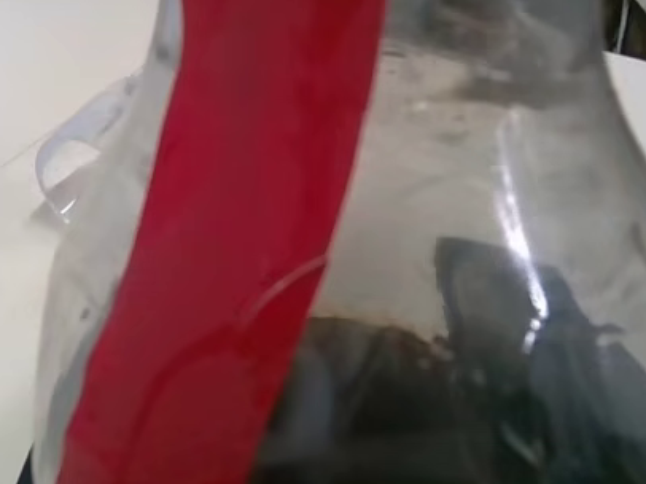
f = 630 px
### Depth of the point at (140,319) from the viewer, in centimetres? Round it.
The depth is 8 centimetres.

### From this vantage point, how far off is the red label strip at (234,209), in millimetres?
I'd estimate 98 millimetres.

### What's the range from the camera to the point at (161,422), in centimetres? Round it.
Looks like 7 centimetres.

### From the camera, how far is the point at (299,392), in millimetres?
The depth is 70 millimetres.

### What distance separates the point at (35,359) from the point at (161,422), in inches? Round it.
Roughly 8 inches.

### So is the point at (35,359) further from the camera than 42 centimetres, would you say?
no

